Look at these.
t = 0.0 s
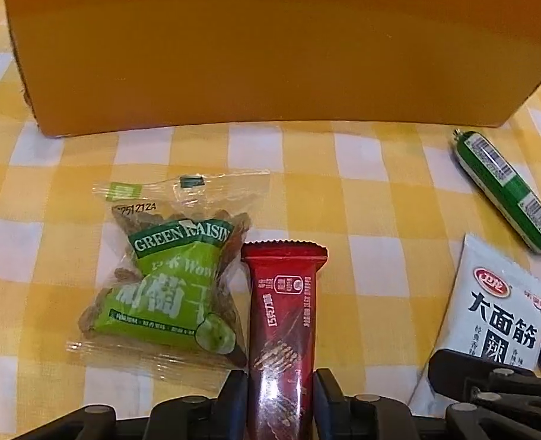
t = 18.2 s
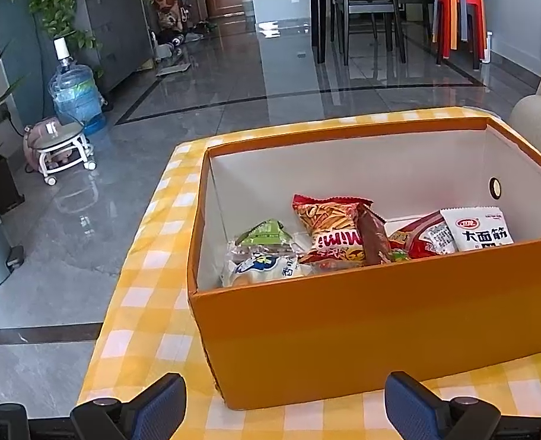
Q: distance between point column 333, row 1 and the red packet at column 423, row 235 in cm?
about 324.1 cm
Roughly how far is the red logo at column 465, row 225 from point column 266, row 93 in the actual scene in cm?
about 219.4 cm
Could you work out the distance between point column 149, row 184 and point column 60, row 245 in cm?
about 42.4 cm
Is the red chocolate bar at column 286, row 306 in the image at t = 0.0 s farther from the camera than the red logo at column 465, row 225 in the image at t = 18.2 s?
nope
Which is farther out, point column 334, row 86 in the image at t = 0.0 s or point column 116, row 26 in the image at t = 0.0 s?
point column 334, row 86 in the image at t = 0.0 s
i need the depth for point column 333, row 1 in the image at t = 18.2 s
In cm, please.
about 312.1 cm
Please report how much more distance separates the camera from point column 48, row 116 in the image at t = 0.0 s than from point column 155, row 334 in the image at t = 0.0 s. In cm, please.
about 4.6 cm
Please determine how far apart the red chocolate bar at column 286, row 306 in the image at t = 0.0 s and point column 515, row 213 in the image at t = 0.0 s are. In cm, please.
about 15.2 cm
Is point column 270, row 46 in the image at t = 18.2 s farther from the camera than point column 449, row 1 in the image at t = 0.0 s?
yep
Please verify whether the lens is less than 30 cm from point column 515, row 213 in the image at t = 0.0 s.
yep
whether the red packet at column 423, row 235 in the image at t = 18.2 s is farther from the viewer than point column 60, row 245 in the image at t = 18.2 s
nope
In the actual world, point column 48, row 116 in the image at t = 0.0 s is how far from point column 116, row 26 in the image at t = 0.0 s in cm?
about 6.2 cm
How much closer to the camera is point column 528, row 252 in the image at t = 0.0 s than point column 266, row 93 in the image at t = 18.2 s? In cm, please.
221.6 cm
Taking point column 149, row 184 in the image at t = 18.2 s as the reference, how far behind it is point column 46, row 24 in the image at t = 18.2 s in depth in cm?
about 61.2 cm
